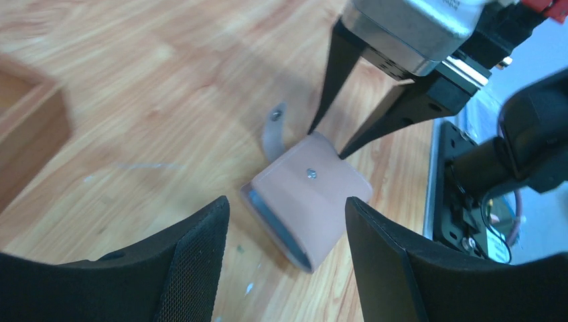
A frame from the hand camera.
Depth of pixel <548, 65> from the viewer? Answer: I'd estimate 19.8 inches.
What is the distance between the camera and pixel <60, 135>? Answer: Maybe 6.5 inches.
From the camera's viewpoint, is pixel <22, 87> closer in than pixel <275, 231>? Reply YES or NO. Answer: YES
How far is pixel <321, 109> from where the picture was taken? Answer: Maybe 8.9 inches.
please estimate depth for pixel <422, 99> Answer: Estimated at 6.7 inches.
